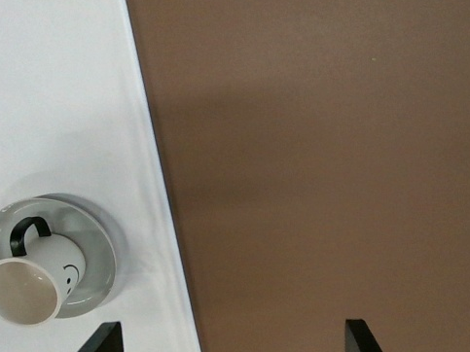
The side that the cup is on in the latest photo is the left.
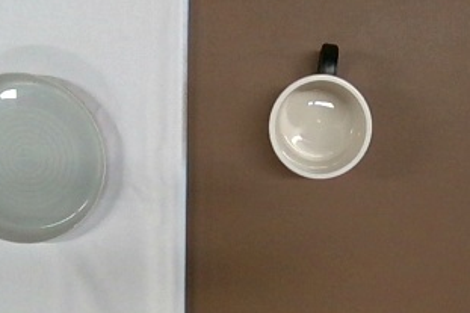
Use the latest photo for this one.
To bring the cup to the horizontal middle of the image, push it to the left.
